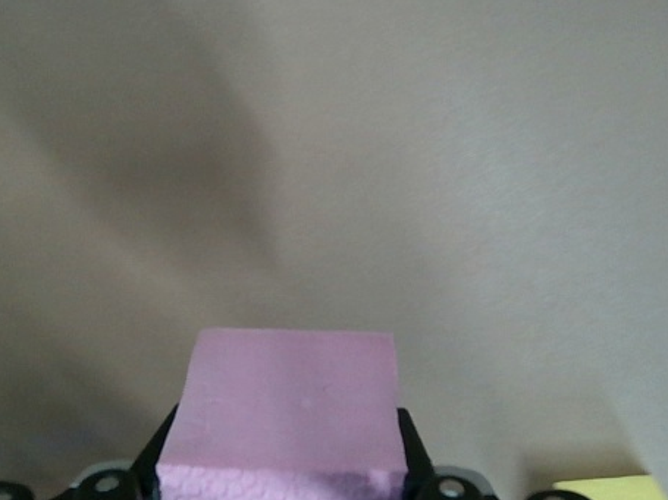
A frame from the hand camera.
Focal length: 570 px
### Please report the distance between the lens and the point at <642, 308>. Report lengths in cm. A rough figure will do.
It's 30 cm away.

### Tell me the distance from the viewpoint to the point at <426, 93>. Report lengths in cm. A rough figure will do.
Around 24 cm.

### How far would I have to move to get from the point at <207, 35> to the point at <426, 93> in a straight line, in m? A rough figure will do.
Around 0.09 m.

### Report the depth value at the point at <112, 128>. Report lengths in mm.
Estimated at 242 mm.

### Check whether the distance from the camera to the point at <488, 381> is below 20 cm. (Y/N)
N

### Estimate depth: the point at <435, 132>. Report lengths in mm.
252 mm or so.

